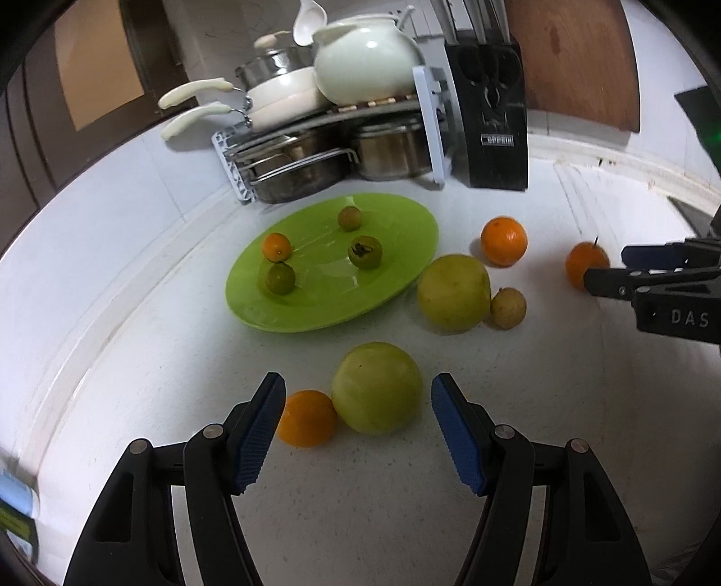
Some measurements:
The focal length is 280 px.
[request] In this picture, how far from the camera is the spot at pixel (380, 335)? Roughly is fine.
[reply] ~20cm
[request] Camera-to-spot at pixel (427, 108) range? Roughly is fine.
[reply] ~25cm
[request] Depth to the spot at pixel (417, 179), please. Roughly is fine.
[reply] ~38cm
[request] Between the spot at pixel (559, 162) and the spot at pixel (503, 89), which is at greater depth?
[reply] The spot at pixel (559, 162)
[request] What is the Euclidean distance between the spot at pixel (417, 179) and the spot at pixel (427, 108)? Roughly is fine.
[reply] ~14cm
